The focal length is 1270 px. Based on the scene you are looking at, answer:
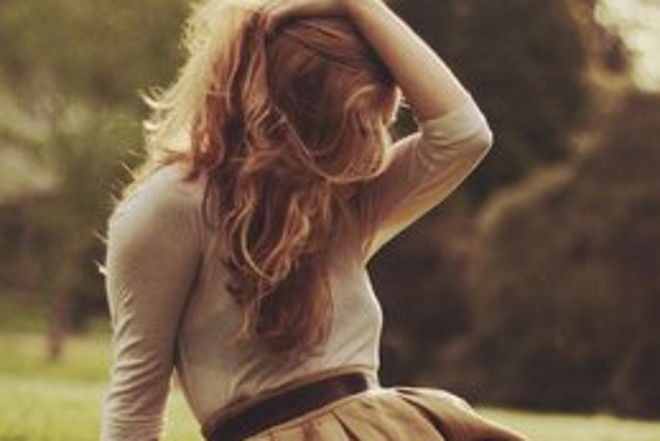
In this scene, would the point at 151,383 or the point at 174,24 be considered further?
the point at 174,24

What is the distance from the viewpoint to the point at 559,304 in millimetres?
23243

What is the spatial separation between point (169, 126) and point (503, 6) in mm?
22391

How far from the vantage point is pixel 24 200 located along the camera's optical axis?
37.7m

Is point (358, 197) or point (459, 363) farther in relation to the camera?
point (459, 363)

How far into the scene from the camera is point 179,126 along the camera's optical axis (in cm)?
393

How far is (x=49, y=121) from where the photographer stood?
30.2m

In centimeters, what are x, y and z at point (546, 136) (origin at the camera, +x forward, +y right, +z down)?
(2693, 462, -180)

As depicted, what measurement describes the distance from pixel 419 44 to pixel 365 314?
85 cm

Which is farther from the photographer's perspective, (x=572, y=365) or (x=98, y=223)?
(x=98, y=223)

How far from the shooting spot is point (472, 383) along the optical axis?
2392cm

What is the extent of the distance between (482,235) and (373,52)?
67.5ft

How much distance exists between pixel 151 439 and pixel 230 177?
797 mm

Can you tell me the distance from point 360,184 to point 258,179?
1.66 feet

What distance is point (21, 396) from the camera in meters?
8.96

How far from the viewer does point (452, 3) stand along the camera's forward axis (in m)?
25.4

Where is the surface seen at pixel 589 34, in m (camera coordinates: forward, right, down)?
(27.18, 5.59, -4.01)

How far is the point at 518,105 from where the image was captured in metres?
26.4

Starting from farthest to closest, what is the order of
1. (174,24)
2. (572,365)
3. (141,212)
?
(174,24) → (572,365) → (141,212)

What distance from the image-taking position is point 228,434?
12.7 ft

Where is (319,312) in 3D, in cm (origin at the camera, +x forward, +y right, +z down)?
(372, -3, 27)

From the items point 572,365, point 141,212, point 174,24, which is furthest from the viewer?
point 174,24

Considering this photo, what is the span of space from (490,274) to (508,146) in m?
3.80
